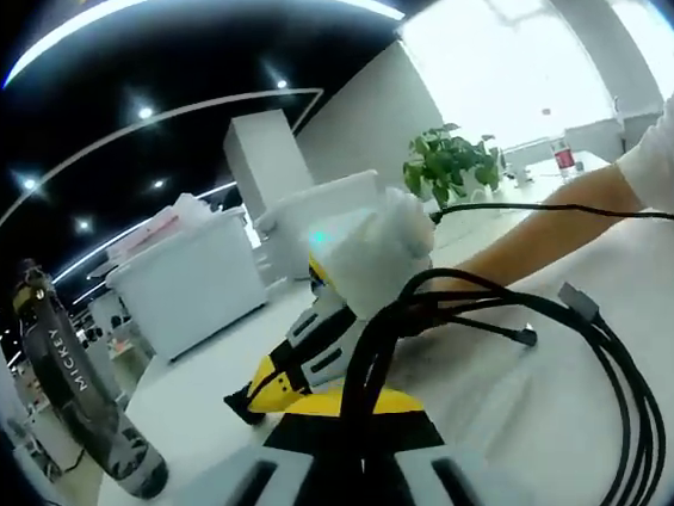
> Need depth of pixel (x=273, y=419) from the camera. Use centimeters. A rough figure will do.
about 19 centimeters
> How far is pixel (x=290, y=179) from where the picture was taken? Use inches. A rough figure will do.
about 120 inches
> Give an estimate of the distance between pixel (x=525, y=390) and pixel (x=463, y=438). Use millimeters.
about 51 millimeters
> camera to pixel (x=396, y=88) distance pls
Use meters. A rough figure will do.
about 2.53 meters
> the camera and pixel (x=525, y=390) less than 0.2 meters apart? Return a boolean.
true
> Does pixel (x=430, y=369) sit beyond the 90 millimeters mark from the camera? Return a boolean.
true
